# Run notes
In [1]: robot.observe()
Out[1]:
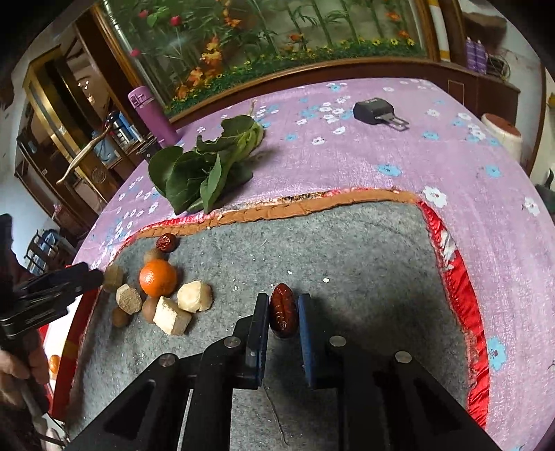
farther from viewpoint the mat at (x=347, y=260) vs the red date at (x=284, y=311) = mat
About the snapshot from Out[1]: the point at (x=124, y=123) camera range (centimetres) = 118.8
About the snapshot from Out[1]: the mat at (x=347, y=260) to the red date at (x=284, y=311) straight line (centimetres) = 5.7
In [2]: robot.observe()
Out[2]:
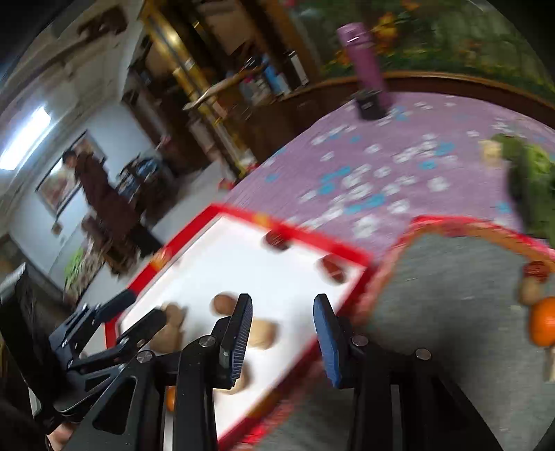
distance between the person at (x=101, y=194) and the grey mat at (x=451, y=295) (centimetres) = 229.9
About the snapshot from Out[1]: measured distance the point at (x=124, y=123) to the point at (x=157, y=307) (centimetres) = 190.5
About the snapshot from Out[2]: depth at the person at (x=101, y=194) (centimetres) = 144.5
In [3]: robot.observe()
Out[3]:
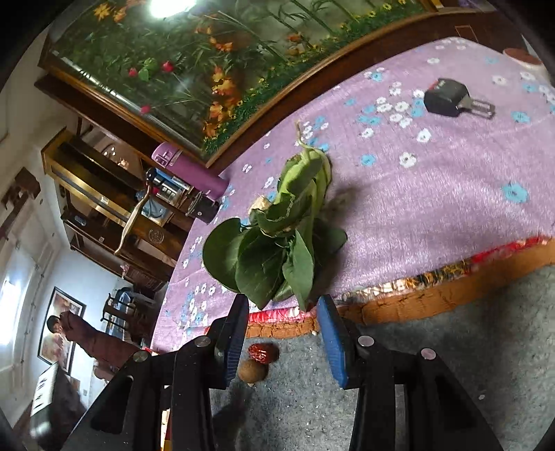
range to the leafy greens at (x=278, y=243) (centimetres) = 19.0
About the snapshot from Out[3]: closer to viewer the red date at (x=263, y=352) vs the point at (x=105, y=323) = red date at (x=263, y=352)
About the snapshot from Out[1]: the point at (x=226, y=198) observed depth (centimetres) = 22.9
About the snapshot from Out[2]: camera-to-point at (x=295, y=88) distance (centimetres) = 123.8
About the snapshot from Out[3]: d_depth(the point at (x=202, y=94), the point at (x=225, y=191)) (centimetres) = 44.6
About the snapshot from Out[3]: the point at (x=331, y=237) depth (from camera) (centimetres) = 18.2
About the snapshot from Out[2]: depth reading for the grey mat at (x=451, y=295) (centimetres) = 11.2
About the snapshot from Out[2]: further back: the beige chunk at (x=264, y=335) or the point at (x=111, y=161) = point at (x=111, y=161)
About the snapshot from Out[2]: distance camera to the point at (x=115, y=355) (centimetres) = 10.2
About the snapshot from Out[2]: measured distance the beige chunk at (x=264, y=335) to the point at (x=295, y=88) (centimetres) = 163.7
